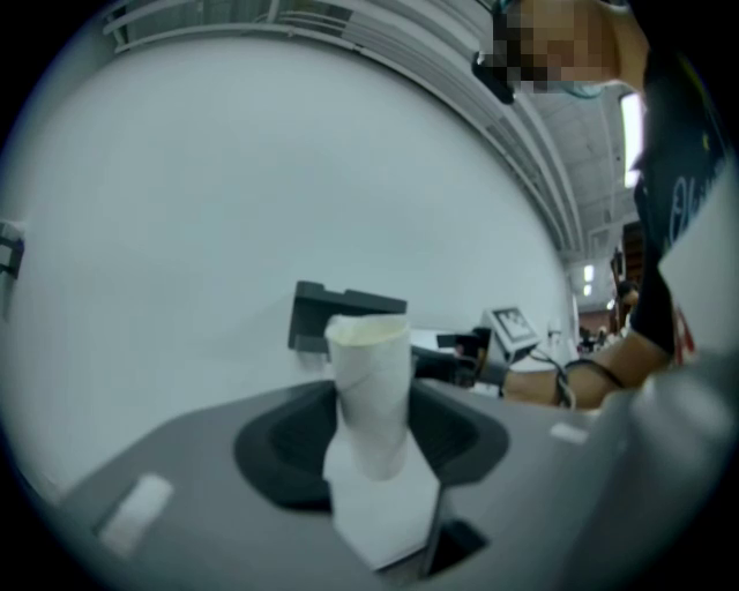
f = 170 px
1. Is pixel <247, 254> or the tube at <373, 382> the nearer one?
the tube at <373, 382>
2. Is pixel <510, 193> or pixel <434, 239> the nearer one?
pixel <434, 239>
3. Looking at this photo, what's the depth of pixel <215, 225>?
0.232 meters
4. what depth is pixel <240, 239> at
0.251 meters
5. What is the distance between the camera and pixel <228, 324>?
0.229 meters
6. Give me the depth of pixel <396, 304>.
0.252 meters
